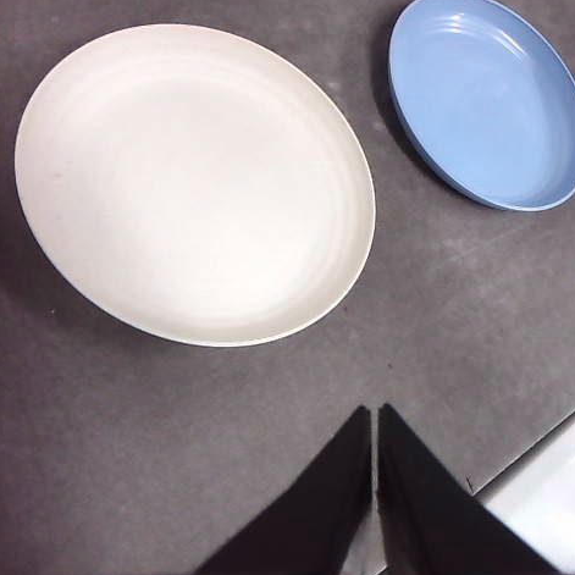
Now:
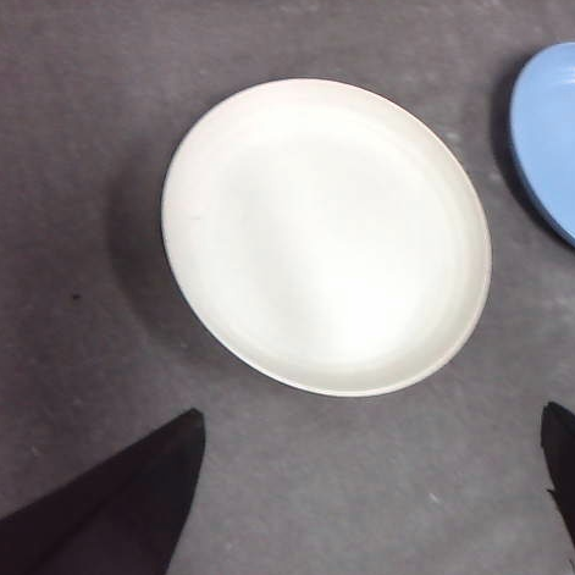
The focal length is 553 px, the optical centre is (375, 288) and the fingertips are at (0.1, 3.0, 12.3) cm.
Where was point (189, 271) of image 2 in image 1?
[52, 232]
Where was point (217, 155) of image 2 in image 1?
[76, 107]
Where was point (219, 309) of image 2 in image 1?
[90, 269]
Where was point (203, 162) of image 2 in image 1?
[59, 115]
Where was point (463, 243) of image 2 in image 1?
[348, 191]
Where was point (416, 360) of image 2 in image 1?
[307, 308]
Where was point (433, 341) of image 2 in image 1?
[324, 288]
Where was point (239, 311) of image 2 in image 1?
[113, 271]
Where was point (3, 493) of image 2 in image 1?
out of view
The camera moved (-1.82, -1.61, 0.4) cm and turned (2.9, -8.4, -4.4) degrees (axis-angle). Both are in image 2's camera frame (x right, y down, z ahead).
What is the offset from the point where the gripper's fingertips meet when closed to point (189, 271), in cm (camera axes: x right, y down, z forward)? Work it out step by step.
In image 1: (52, 232)
Lens distortion: small
Without the rotation = (52, 232) rotated by (-2.9, 8.4, 4.4) degrees = (158, 243)
Parallax in x = 158 - 189 = -31 px
Pixels from centre = 158 - 375 = -217 px
Depth = (focal length × move right - pixels from centre × move ahead) / parallax = (553 × (-1.82) - (-217) × 0.4) / (-31) = (-1006.46 - (-86.8)) / (-31) = -919.66 / (-31) = 29.7 cm
Right of the camera = (x - centre x) × depth / focal length = (189 - 375) × 29.7 / 553 = -10.0 cm
Down from the camera = (y - centre y) × depth / focal length = (271 - 288) × 29.7 / 553 = -0.9 cm
Offset = (right, down, depth) - fingertips = (-10.0, -0.9, 29.7) - (0.1, 3.0, 12.3) = (-10.1, -3.9, 17.4) cm
Between the fingers? no
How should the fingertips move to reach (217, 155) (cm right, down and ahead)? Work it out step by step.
In image 1: (76, 107)
Lens distortion: small
Without the rotation = (76, 107) rotated by (-2.9, 8.4, 4.4) degrees = (189, 130)
Parallax in x = 189 - 217 = -28 px
Pixels from centre = 189 - 375 = -186 px
Depth = (focal length × move right - pixels from centre × move ahead) / parallax = (553 × (-1.82) - (-186) × 0.4) / (-28) = (-1006.46 - (-74.4)) / (-28) = -932.06 / (-28) = 33.3 cm
Right of the camera = (x - centre x) × depth / focal length = (217 - 375) × 33.3 / 553 = -9.5 cm
Down from the camera = (y - centre y) × depth / focal length = (155 - 288) × 33.3 / 553 = -8.0 cm
Offset = (right, down, depth) - fingertips = (-9.5, -8.0, 33.3) - (0.1, 3.0, 12.3) = (-9.6, -11.0, 21.0) cm
Between the fingers? no
